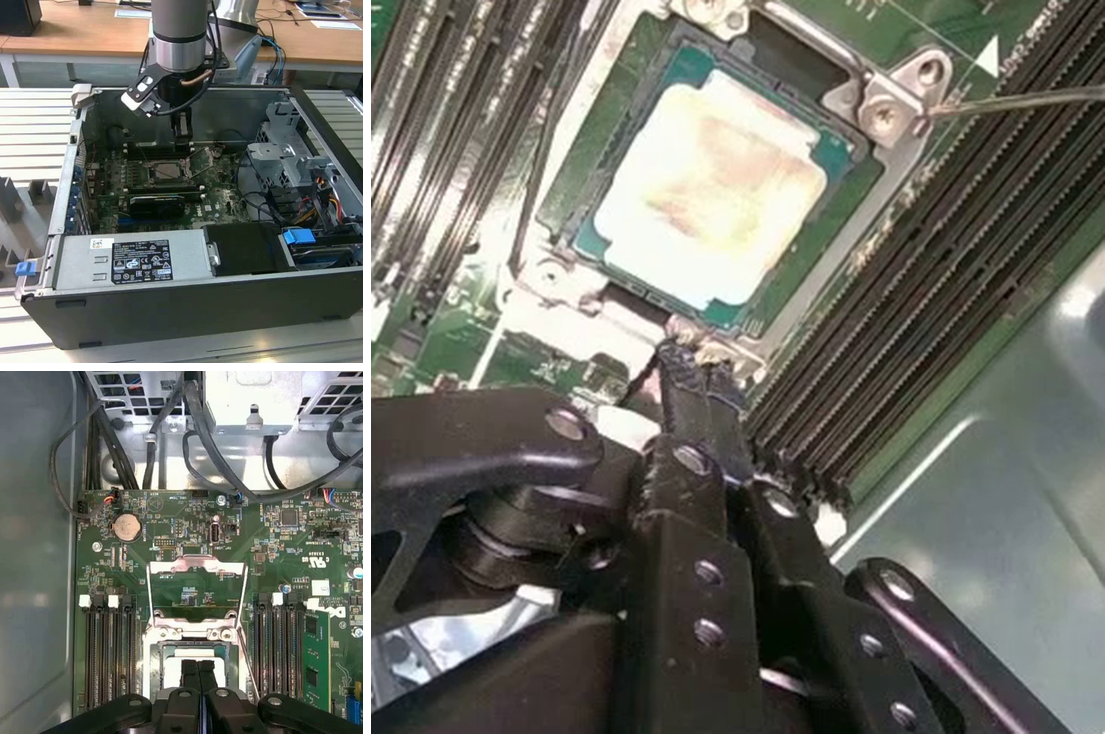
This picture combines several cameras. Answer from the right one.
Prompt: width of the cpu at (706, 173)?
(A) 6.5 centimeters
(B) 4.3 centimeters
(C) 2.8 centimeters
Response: (B) 4.3 centimeters

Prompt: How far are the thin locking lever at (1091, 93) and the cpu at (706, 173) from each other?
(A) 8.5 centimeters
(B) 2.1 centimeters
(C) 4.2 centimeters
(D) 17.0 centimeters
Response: (A) 8.5 centimeters

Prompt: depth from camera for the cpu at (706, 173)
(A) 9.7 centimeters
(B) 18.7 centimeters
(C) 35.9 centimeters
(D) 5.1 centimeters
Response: (B) 18.7 centimeters

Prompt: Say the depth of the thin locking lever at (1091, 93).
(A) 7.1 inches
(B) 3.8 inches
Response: (A) 7.1 inches

